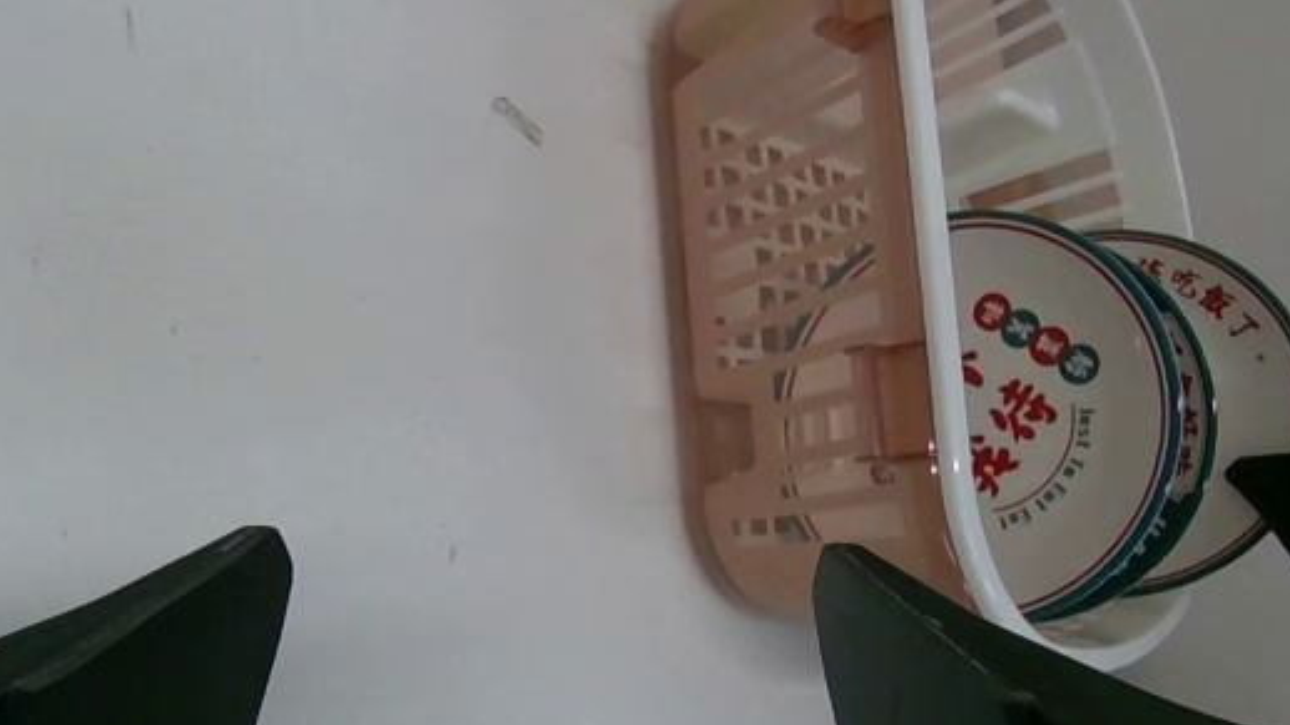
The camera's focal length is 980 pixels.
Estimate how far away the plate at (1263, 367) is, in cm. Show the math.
Actual size: about 16.2 cm
Opposite edges: (1197, 243), (1239, 556)
Apparent size = sqrt((1239 - 1197)^2 + (556 - 243)^2) = 316 px
Depth = focal length * actual size / apparent size = 980 * 16.2 / 316 = 50.2 cm
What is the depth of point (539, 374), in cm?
44.6
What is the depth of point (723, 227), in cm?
48.1
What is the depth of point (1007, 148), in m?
0.63
